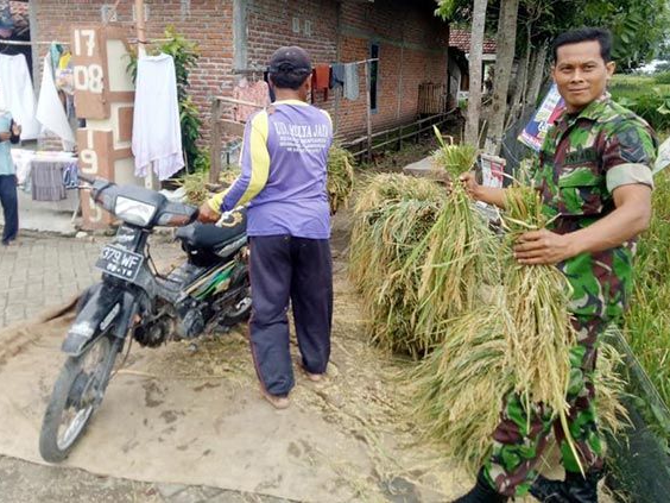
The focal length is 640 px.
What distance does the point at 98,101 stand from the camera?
21.4 ft

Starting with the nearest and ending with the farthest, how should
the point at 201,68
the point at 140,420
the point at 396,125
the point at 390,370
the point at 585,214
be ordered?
the point at 585,214, the point at 140,420, the point at 390,370, the point at 201,68, the point at 396,125

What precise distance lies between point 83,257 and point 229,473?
3.68 metres

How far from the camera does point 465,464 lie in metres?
2.94

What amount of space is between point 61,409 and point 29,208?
544 centimetres

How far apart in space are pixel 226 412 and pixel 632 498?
1960mm

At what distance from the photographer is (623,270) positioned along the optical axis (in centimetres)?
226

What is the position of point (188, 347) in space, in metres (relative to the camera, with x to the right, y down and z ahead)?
(-0.92, 0.60, 4.02)

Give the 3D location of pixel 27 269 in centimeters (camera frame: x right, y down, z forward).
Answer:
(-264, 15, 550)

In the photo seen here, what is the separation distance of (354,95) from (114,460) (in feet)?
29.1

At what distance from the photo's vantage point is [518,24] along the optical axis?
10.8 m

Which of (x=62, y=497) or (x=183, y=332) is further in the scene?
(x=183, y=332)

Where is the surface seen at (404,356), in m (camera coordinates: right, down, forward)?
(0.44, 0.66, 4.04)

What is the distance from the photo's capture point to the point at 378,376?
3815 millimetres

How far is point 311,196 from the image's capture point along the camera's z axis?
3.35 metres

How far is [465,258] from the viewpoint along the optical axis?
10.1 feet

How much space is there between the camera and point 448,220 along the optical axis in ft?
10.7

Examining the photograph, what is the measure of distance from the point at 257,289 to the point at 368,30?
36.1ft

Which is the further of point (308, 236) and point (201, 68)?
point (201, 68)

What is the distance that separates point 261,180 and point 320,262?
0.57 meters

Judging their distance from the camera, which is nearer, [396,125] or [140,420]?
[140,420]

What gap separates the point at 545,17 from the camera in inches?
416

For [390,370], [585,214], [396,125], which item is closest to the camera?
[585,214]
